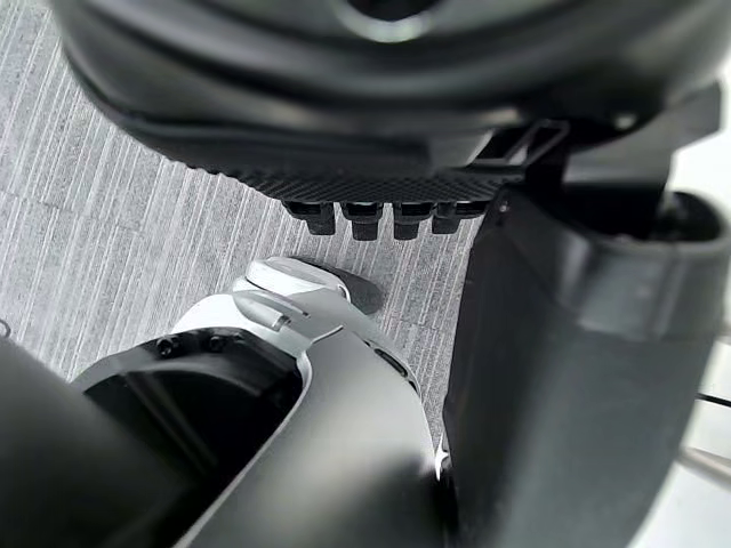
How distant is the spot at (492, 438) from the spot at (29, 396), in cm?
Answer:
approx 8.0 centimeters
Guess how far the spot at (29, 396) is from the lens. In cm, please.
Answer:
Its depth is about 5.6 centimeters.
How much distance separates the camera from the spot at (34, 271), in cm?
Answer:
That's 57.8 centimeters.
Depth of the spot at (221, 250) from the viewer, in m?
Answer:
Somewhere near 0.584 meters.
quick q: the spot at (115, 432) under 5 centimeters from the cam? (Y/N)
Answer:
N
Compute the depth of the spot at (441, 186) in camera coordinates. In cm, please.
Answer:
7.5 centimeters, roughly.
